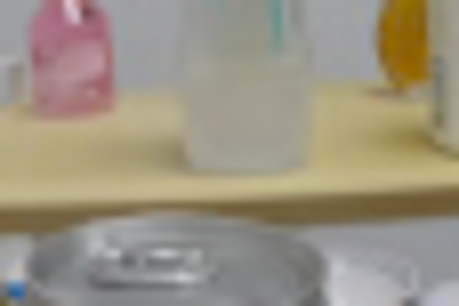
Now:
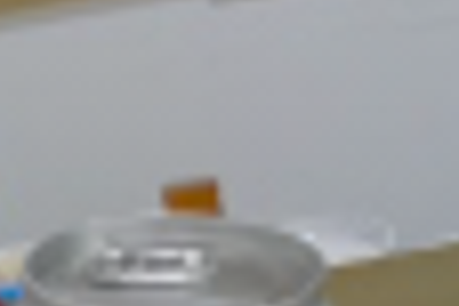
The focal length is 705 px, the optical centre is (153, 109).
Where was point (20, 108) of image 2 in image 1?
hidden
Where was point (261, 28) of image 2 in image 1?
hidden
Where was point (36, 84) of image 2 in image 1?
hidden
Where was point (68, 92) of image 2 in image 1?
hidden
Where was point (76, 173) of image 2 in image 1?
hidden
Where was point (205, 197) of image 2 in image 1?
out of view
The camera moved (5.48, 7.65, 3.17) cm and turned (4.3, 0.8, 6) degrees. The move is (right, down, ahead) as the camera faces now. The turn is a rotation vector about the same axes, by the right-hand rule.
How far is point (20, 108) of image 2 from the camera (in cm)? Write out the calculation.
Match in image 1: hidden, so can't triangulate
Estimated depth ~ 207.8 cm
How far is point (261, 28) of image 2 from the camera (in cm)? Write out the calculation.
Match in image 1: hidden, so can't triangulate
Estimated depth ~ 198.7 cm
